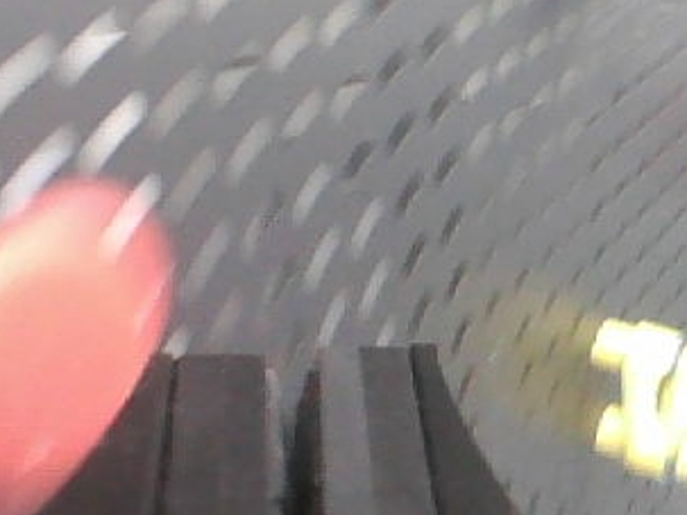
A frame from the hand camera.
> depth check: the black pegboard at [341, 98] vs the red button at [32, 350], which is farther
black pegboard
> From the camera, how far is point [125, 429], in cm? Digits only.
9.5
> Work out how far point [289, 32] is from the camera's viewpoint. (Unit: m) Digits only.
0.217
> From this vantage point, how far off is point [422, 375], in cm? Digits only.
10.6
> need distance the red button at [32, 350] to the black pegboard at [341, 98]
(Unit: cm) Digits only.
9.9
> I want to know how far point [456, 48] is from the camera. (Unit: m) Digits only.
0.268
